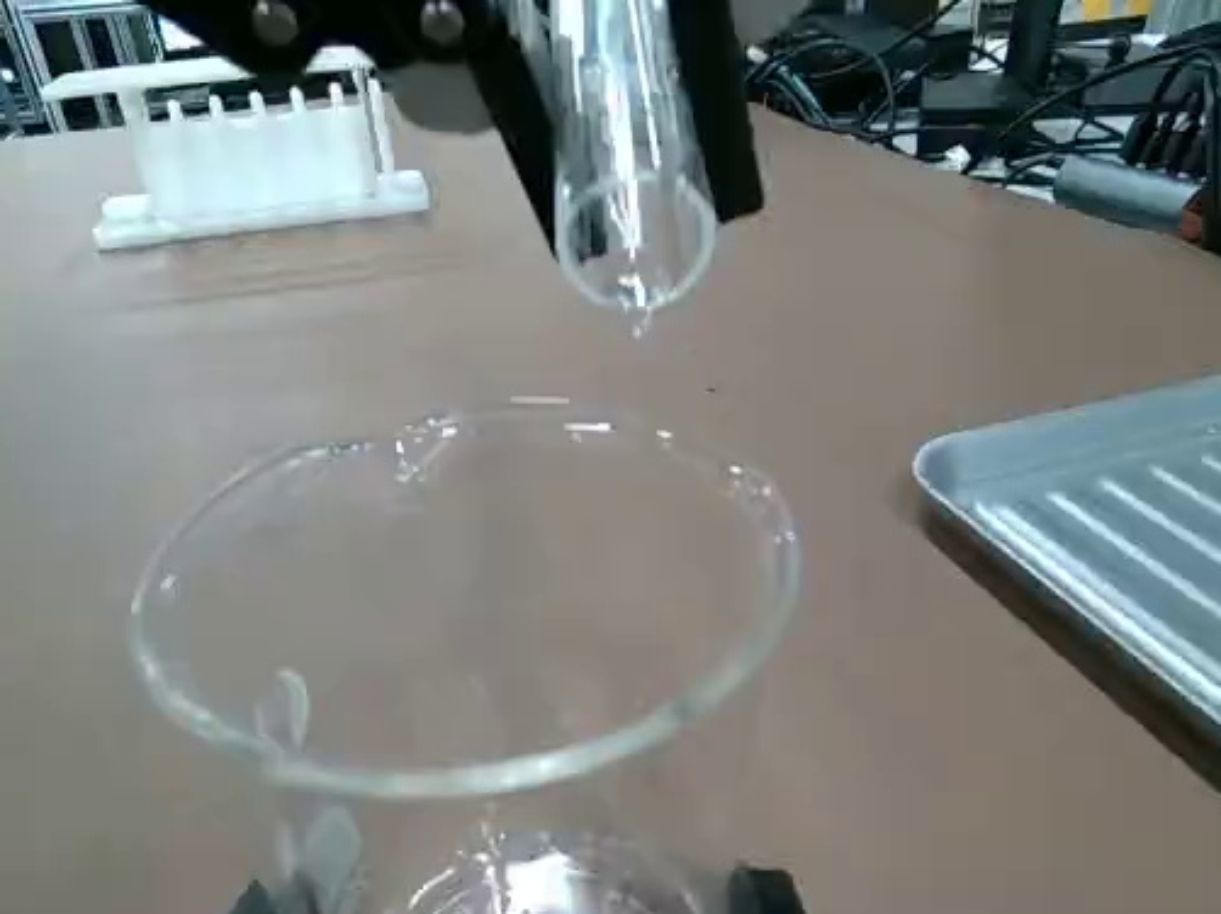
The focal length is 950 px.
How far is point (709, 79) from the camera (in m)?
0.149
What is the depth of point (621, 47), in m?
0.145
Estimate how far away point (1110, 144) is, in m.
0.700
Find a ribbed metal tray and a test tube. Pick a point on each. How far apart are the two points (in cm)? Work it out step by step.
Ribbed metal tray: at (1188, 511), depth ≈ 28.2 cm
Test tube: at (636, 212), depth ≈ 14.7 cm
Offset in the image plane ≈ 17.9 cm
Depth offset = 28.2 - 14.7 = 13.5 cm
Total distance = sqrt(offset in the image plane^2 + depth offset^2) = sqrt(17.9^2 + 13.5^2) = 22.4 cm
